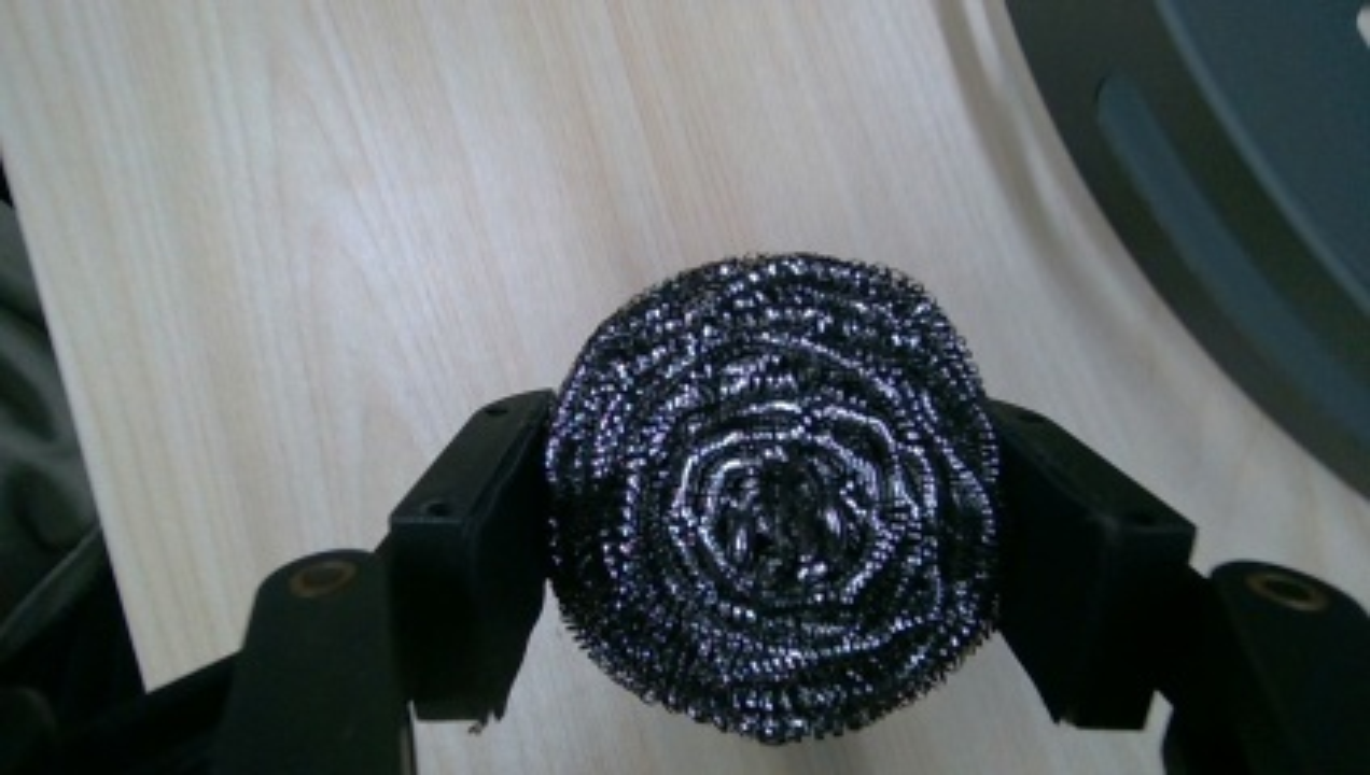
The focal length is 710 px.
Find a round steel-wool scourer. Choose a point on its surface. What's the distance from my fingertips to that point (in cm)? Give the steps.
Where the fingertips would meet: at (739, 428), depth ≈ 11.2 cm
Round steel-wool scourer: at (773, 460), depth ≈ 6.6 cm
Forward = object depth − fingertip depth = 6.6 − 11.2 = -4.6 cm
Right of the fingertips ≈ 0.0 cm
Down from the fingertips ≈ 0.0 cm
Distance = √(forward² + right² + down²) = √((-4.6)² + 0.0² + 0.0²) = 4.6 cm
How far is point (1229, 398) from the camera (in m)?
0.151
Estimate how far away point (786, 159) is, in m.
0.158
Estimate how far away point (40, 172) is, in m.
0.166
